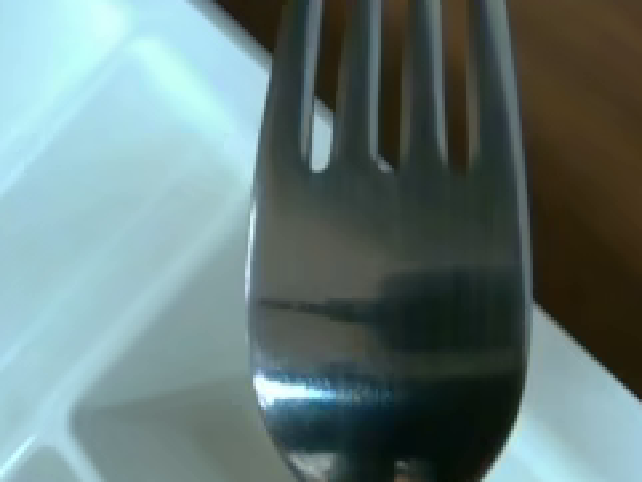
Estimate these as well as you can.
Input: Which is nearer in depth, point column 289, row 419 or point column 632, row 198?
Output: point column 289, row 419
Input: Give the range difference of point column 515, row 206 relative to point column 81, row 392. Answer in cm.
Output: -16.5
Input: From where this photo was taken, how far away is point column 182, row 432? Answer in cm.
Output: 26.3
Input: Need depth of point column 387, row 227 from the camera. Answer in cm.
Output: 9.6
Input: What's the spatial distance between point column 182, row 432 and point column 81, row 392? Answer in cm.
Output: 3.2
